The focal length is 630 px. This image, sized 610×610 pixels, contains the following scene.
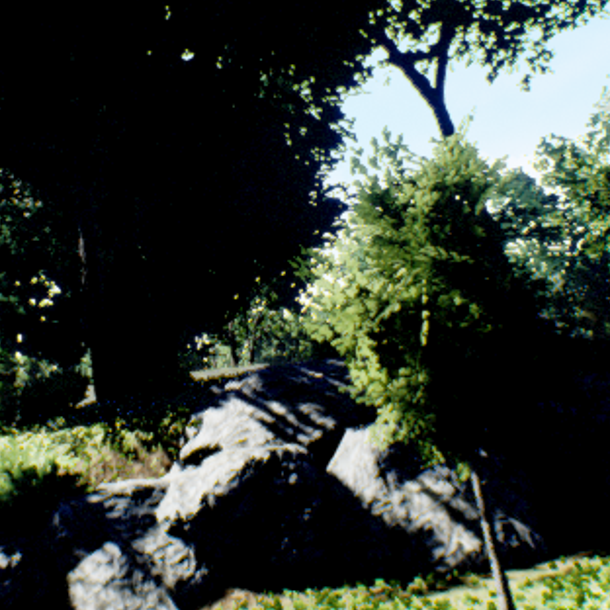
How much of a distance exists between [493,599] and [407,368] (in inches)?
130

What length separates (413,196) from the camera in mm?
7306

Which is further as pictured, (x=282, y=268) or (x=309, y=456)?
(x=282, y=268)

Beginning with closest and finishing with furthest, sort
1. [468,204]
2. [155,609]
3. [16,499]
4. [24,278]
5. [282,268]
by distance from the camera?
[468,204], [155,609], [16,499], [24,278], [282,268]

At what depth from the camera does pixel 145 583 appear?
8.52 m

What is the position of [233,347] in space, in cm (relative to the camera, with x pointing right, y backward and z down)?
(-771, -6464, 396)

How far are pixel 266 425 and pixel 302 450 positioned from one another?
106 centimetres

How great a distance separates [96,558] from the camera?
8633 millimetres

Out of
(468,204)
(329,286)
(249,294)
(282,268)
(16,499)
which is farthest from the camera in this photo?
(249,294)

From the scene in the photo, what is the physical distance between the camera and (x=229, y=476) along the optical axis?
9675 millimetres

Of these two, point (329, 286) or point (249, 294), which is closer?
point (329, 286)

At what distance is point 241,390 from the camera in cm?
1185

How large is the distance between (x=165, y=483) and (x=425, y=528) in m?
3.84

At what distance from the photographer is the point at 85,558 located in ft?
28.5

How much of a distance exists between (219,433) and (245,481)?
147 cm

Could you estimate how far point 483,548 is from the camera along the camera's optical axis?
30.6 ft

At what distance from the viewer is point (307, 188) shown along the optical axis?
35.2m

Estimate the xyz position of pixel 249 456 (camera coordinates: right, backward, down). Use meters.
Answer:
(-0.93, -9.80, 2.18)

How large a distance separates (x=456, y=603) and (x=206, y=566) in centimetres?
319

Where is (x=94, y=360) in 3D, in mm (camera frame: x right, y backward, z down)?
(-7205, -20843, 1858)

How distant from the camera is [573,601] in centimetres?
785

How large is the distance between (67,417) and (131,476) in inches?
163

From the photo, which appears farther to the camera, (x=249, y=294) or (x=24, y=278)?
(x=249, y=294)
